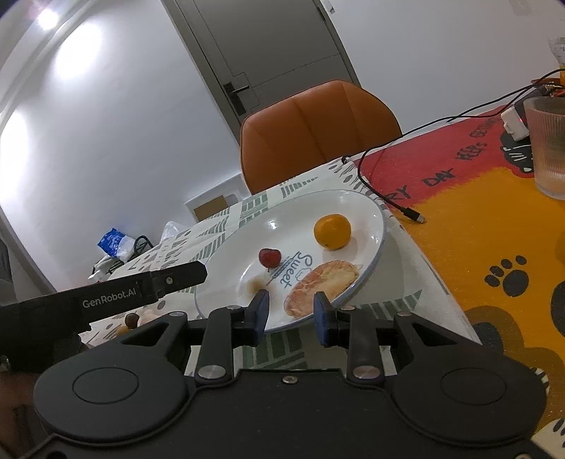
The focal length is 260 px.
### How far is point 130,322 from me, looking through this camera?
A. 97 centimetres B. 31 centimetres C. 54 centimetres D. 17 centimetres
B

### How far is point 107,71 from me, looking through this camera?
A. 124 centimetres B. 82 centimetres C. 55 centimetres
A

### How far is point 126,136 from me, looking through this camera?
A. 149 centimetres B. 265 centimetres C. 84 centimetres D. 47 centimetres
A

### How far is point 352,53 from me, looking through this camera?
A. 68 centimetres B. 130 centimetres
B

